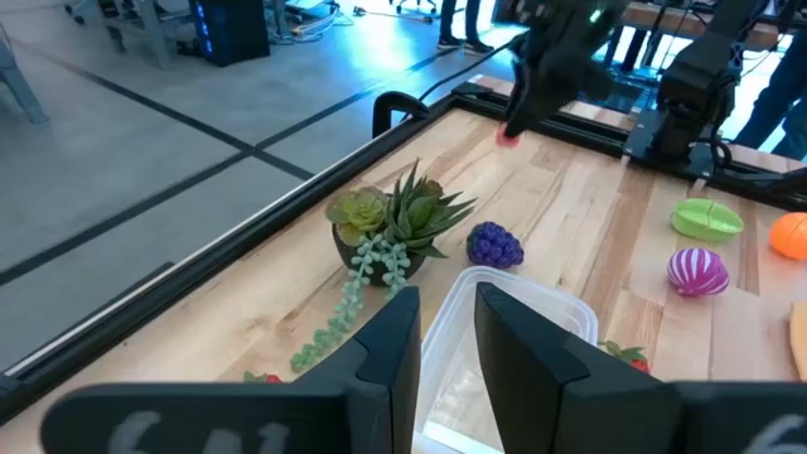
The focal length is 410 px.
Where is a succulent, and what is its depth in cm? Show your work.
Pixel: (357, 207)
Edge pixels: (337, 229), (380, 192)
Span in the image = √((380 - 337)² + (229 - 192)²) = 57 px
Real span ≈ 5.5 cm
Distance = focal length · real span / span in the image = 410 · 5.5 / 57 = 39.6 cm
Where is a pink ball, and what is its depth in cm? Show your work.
Pixel: (696, 269)
Edge pixels: (698, 249), (698, 295)
Span in the image = 295 - 249 = 46 px
Real span ≈ 4.8 cm
Distance = focal length · real span / span in the image = 410 · 4.8 / 46 = 42.8 cm
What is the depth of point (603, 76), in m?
0.340
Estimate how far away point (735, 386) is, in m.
0.035
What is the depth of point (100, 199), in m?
1.763
